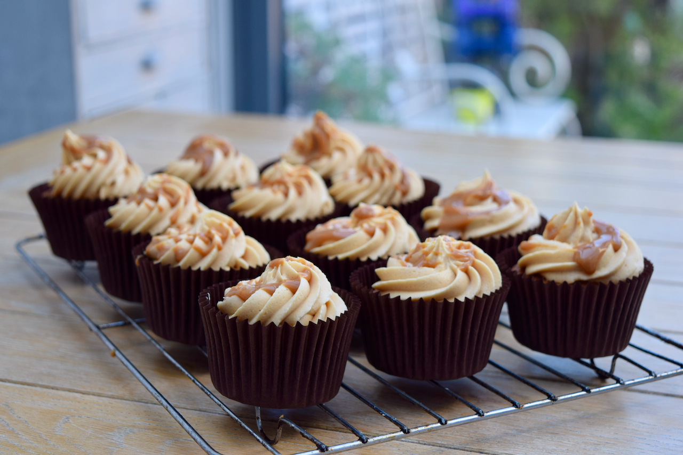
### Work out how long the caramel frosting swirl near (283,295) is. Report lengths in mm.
53 millimetres

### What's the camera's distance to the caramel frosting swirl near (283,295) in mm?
492 millimetres

